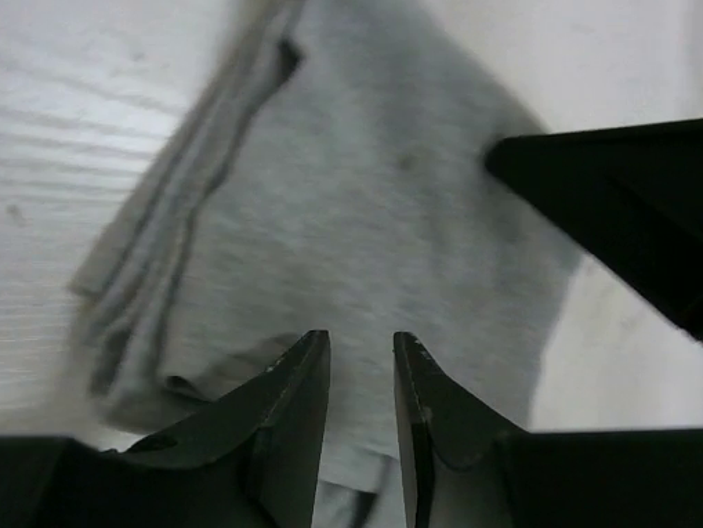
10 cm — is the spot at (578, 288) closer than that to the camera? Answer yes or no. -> No.
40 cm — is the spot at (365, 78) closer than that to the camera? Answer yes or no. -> Yes.
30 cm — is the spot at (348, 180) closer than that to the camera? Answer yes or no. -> Yes.
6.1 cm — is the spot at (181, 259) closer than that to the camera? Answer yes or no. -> No.
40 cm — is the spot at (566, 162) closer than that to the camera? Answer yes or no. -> Yes.
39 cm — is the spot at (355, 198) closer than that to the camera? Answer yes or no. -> Yes.
